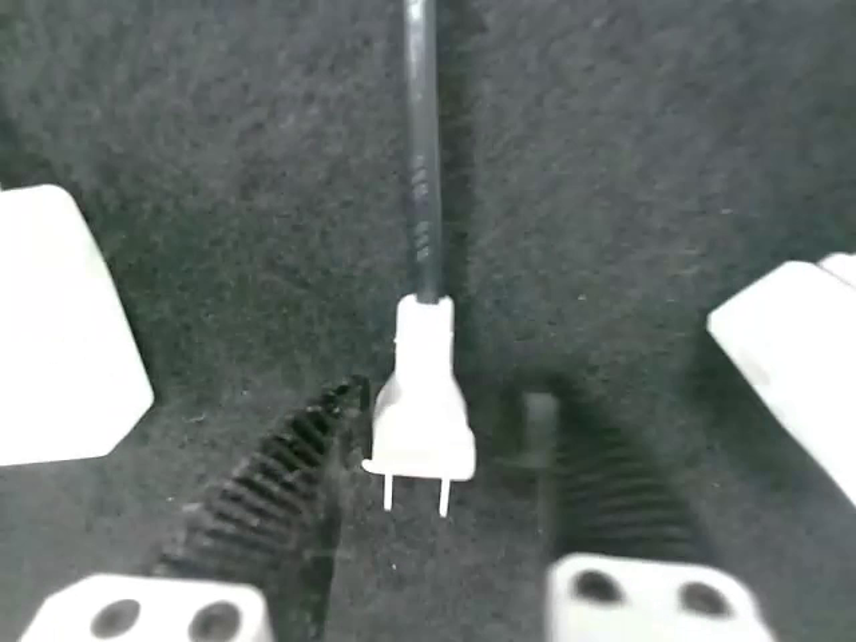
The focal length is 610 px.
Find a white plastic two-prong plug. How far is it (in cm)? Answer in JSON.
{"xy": [423, 440], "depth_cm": 11.7}
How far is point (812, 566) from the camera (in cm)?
15.1
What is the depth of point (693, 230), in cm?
11.2
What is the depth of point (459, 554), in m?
0.154
